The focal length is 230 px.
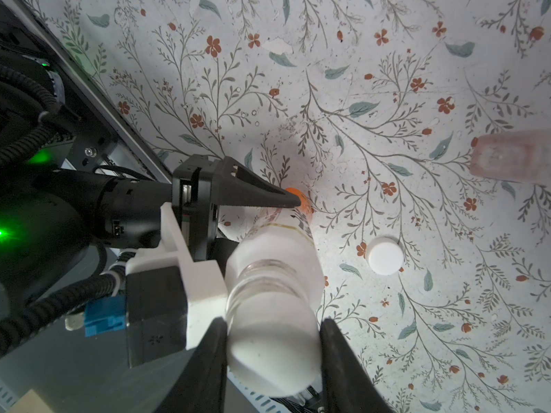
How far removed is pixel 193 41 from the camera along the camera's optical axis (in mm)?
254

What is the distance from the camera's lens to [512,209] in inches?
9.92

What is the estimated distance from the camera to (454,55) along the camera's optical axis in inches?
9.05

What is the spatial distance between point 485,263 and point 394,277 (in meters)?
0.099

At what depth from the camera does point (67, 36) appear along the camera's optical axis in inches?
10.58

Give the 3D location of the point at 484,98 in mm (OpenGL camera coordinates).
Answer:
(213, 103, -235)

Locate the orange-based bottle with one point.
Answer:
(279,250)

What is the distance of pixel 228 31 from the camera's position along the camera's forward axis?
249 millimetres

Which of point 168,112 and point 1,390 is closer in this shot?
point 168,112

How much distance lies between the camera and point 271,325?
0.087 meters

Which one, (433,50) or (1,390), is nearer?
(433,50)

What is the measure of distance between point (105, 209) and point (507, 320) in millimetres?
433

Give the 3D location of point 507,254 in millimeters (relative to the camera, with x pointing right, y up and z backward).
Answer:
(260, -51, -262)

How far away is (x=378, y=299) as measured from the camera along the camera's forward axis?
11.39 inches

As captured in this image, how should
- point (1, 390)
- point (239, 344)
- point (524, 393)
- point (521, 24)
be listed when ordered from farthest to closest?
point (1, 390) → point (524, 393) → point (521, 24) → point (239, 344)

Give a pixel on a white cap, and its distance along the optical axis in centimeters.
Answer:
(271,353), 8.6 centimeters

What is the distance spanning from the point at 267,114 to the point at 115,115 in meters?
0.189

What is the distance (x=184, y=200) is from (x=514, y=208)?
33.6cm

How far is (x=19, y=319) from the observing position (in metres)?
0.083
